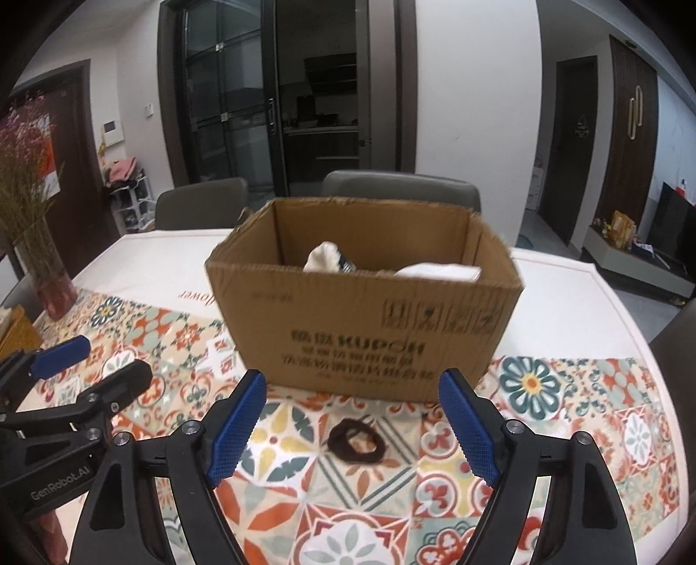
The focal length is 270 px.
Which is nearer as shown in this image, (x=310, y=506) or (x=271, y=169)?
(x=310, y=506)

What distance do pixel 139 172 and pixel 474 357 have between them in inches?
89.64

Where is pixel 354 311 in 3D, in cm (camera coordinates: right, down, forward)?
(0.2, 0.8, 18.1)

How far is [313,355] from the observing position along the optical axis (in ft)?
0.727

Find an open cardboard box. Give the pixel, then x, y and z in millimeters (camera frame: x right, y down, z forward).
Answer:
(370, 322), at (12, 16, 185)

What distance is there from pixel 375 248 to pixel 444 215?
88 mm

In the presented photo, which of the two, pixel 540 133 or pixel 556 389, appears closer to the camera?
pixel 556 389

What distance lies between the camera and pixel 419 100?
0.930 m

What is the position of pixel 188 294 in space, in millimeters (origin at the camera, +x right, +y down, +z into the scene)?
(-289, -9, 409)

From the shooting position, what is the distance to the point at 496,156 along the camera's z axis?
99.9 centimetres

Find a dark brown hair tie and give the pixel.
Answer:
(358,440)

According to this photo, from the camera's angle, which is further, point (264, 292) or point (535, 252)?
point (535, 252)

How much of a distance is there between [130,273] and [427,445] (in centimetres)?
69.6

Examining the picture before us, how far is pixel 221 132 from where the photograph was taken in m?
1.285

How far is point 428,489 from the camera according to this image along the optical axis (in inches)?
7.23

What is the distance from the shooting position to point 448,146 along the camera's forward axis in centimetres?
103.9

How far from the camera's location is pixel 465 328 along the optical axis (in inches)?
6.90

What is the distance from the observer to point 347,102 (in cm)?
269.9

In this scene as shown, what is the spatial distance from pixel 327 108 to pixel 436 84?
8.347 feet
